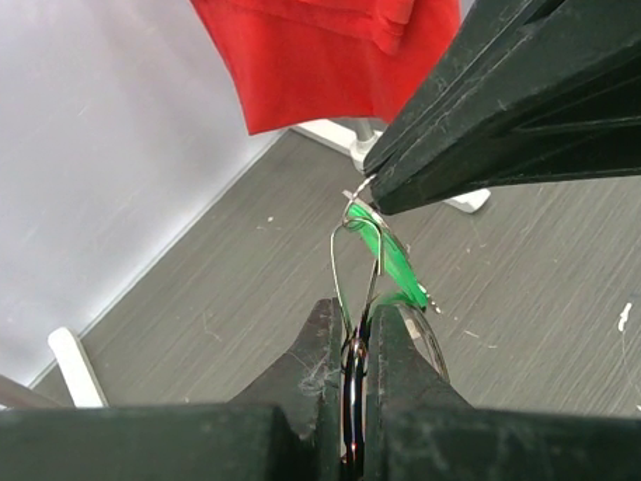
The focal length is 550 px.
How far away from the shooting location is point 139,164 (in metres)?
0.75

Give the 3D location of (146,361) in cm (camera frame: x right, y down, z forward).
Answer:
(-21.9, 15.3, 70.9)

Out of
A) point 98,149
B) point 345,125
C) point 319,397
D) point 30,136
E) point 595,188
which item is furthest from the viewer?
point 345,125

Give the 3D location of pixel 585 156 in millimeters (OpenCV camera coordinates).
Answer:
(63, -20, 127)

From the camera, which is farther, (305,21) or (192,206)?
(192,206)

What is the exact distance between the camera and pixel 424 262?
0.64 metres

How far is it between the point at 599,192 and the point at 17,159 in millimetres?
664

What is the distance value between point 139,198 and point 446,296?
1.450 ft

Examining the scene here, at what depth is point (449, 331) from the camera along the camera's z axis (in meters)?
0.58

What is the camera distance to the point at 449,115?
0.363 ft

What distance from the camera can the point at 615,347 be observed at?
0.50 meters

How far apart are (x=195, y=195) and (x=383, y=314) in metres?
0.73

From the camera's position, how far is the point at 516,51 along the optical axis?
0.314 feet

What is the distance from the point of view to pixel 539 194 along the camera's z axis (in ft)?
2.06

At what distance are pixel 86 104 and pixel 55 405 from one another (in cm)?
34.7

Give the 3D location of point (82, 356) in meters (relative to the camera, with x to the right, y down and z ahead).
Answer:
(-0.306, 0.151, 0.727)

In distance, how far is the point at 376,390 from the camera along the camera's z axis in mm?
87

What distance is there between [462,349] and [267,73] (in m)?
0.37

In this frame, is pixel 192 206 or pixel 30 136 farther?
pixel 192 206

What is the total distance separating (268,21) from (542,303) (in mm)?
402

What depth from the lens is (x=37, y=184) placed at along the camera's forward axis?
678mm

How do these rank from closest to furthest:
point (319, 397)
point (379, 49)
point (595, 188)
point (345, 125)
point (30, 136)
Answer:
point (319, 397) < point (379, 49) < point (595, 188) < point (30, 136) < point (345, 125)

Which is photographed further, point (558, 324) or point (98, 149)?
point (98, 149)
